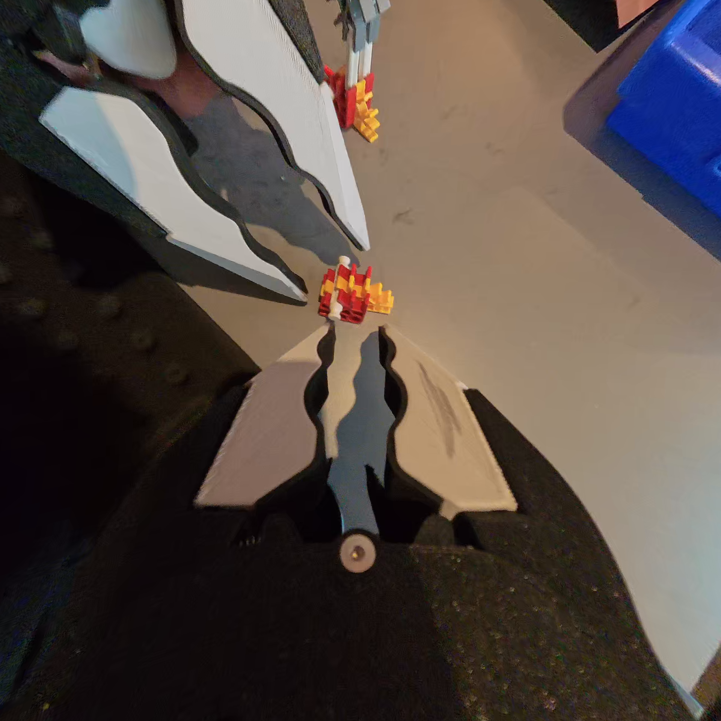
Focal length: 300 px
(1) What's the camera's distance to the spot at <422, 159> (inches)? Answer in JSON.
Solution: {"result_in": 7.2}
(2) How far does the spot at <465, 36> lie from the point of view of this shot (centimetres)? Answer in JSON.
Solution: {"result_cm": 19.7}
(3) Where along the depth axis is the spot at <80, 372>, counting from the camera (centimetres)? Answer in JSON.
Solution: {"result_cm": 13.2}
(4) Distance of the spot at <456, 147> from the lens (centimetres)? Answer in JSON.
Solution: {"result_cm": 18.5}
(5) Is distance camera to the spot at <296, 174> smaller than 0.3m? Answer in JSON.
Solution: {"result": true}
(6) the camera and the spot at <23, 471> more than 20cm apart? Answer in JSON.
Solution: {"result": false}
